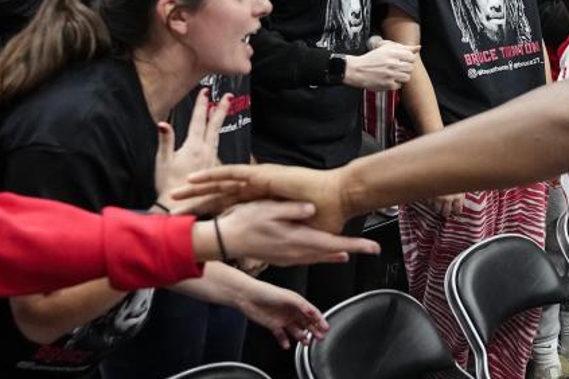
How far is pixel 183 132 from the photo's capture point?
8.35 ft

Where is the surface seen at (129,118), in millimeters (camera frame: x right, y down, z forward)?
(-248, -115, 1871)

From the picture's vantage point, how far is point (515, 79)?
338cm

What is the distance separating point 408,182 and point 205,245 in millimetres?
286

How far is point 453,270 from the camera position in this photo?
9.12ft

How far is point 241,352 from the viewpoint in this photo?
2910mm

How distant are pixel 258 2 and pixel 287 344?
64 centimetres

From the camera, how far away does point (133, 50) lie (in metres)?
2.00

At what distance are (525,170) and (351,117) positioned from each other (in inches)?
63.1

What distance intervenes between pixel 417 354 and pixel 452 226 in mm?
732

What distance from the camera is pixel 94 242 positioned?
4.98 feet

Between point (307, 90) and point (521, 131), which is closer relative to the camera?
point (521, 131)

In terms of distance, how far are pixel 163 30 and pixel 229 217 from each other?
517 millimetres

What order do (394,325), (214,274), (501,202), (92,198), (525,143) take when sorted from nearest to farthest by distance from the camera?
(525,143) < (92,198) < (214,274) < (394,325) < (501,202)

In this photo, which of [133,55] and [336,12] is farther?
[336,12]

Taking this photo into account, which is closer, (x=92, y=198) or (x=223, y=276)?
(x=92, y=198)

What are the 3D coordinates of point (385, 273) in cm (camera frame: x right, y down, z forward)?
(34, 28, 384)

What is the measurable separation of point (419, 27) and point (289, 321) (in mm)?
1396

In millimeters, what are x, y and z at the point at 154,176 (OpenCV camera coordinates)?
(-213, -22, 1915)

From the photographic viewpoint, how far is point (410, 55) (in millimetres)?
2650

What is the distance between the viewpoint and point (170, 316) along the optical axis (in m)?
2.47

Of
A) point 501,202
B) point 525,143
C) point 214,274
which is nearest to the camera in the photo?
point 525,143

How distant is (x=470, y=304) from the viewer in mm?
2743
